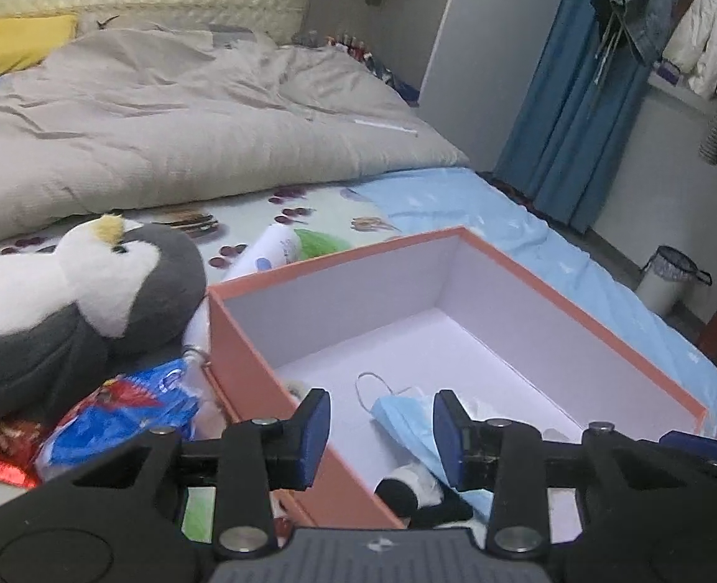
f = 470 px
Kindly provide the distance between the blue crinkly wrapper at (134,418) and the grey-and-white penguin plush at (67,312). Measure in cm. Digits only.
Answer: 10.9
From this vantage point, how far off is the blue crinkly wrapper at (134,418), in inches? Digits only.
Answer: 12.5
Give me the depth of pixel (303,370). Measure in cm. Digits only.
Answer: 45.9
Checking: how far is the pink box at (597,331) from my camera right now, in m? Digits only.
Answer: 0.413
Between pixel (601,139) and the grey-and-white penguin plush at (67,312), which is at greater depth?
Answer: pixel (601,139)
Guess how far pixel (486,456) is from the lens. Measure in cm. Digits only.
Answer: 10.4
